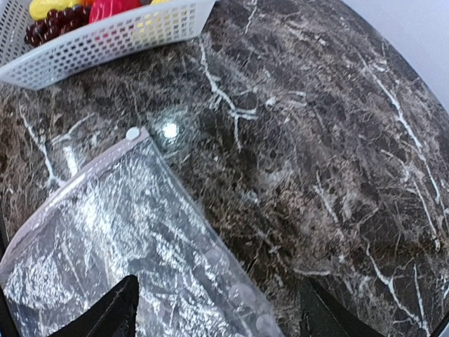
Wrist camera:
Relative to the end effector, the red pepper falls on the left.
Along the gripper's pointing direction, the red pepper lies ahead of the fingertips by 10 inches.
